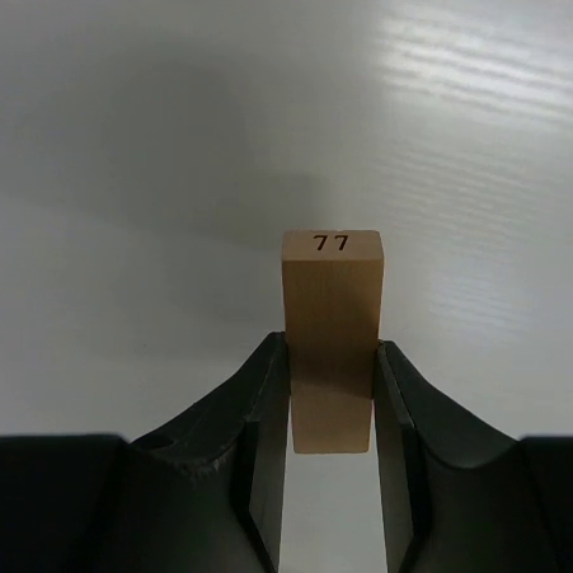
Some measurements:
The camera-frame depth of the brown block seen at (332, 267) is 114 millimetres.
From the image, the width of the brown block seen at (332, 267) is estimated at 23 millimetres.
